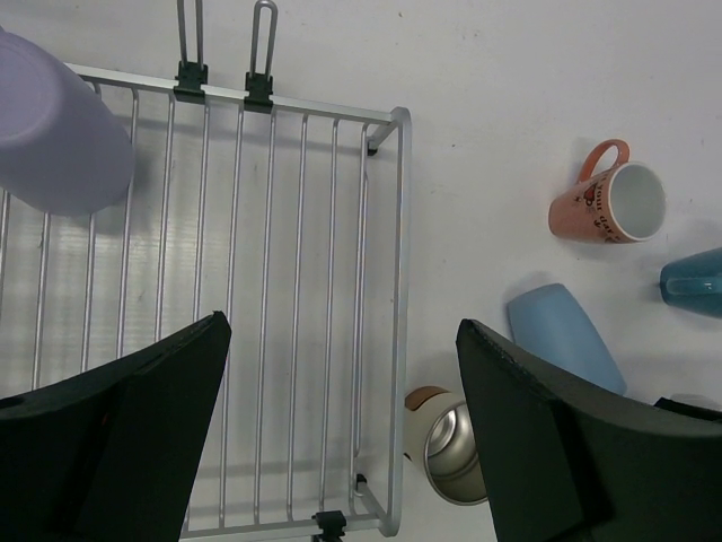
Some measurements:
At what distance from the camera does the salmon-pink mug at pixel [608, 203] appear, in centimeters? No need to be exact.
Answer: It's 36cm away.
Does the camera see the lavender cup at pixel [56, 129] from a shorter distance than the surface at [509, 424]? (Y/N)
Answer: N.
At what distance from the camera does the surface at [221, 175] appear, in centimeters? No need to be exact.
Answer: The depth is 36cm.
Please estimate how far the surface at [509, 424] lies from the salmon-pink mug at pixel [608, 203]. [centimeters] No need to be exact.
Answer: ~33cm
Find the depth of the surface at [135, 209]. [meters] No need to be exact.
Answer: Roughly 0.34m.
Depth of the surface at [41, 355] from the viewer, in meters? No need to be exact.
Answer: About 0.32m from the camera.
